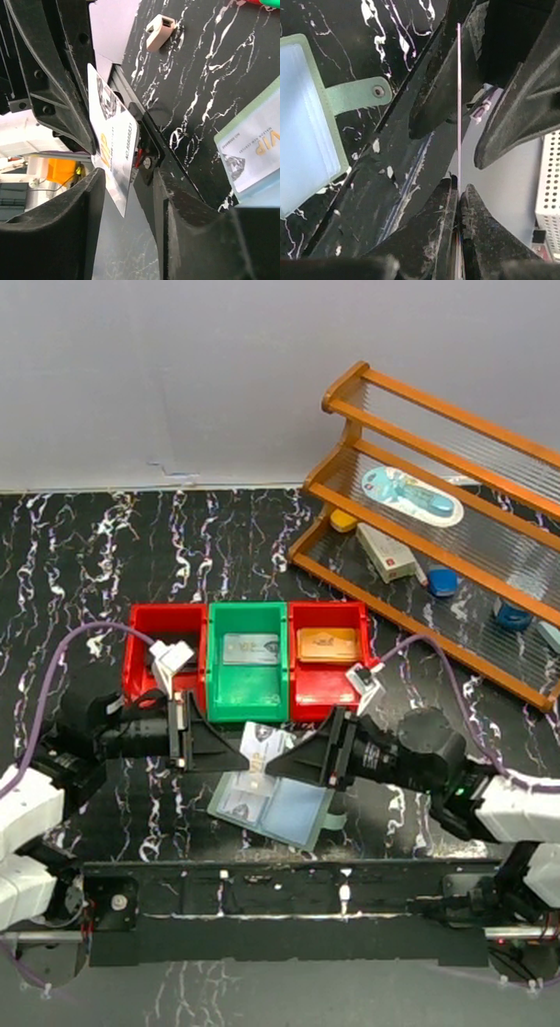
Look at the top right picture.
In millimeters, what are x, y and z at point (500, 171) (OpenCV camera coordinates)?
(139, 55, 667)

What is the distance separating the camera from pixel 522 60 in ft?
0.69

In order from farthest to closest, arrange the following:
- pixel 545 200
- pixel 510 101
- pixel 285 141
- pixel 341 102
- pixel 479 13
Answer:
pixel 545 200
pixel 341 102
pixel 285 141
pixel 479 13
pixel 510 101

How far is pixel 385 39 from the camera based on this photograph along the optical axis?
37.4 cm

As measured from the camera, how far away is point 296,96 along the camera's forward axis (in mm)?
265

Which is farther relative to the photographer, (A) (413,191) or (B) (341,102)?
(A) (413,191)

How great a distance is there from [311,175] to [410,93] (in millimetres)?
168

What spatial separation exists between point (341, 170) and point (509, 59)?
15.5 centimetres

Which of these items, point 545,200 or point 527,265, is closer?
point 527,265

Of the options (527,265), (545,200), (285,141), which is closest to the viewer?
(527,265)

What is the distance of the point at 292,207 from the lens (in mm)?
258

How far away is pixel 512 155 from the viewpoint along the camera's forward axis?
730 millimetres

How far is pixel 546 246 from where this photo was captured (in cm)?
84.6

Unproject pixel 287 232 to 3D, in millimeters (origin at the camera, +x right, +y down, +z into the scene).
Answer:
(-85, 60, 269)

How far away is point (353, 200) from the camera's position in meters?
0.33

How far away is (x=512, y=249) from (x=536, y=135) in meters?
0.12

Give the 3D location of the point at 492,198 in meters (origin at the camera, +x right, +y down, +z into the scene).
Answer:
(0.116, 0.093, 0.625)

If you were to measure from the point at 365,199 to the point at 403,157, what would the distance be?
6.7cm

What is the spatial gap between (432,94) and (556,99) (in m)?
0.07

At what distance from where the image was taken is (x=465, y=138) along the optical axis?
1.715ft

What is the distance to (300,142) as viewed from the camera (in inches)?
10.42

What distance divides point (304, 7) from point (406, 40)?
0.446 feet

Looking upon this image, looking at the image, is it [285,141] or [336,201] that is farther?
[336,201]
